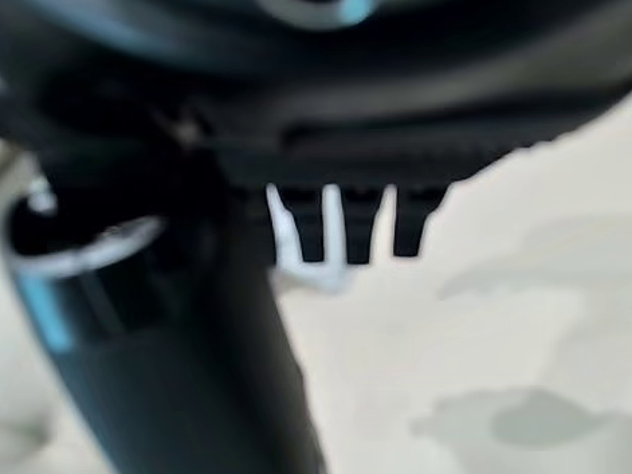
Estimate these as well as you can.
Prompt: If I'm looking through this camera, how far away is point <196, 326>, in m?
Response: Looks like 0.066m.

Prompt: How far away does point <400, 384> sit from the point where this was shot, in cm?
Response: That's 31.8cm.

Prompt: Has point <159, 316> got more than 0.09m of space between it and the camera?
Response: No

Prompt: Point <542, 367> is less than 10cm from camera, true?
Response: No

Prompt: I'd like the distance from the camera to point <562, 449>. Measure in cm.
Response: 20.7cm.

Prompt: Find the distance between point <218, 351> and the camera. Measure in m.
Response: Depth: 0.068m.

